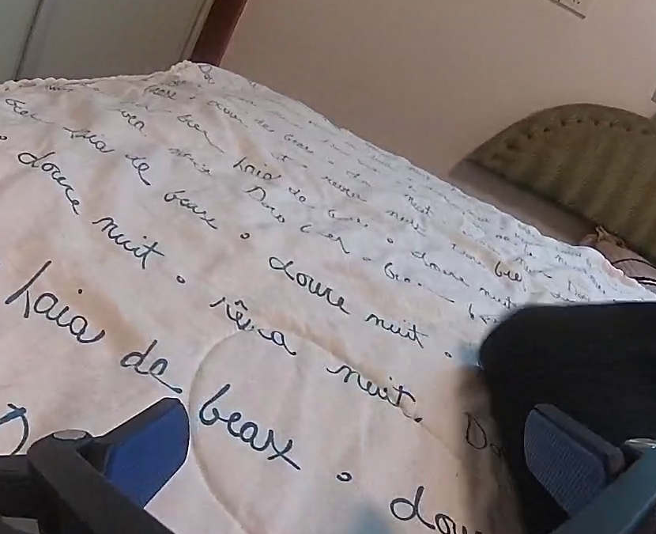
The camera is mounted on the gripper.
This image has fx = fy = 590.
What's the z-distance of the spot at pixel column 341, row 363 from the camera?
Approximately 26.6 centimetres

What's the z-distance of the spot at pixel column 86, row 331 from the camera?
Approximately 20.3 centimetres

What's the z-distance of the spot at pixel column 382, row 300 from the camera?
Approximately 34.5 centimetres

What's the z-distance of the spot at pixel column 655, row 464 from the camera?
Approximately 8.6 centimetres

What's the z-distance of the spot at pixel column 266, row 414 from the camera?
Approximately 21.0 centimetres

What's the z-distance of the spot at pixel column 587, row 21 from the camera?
Approximately 138.4 centimetres

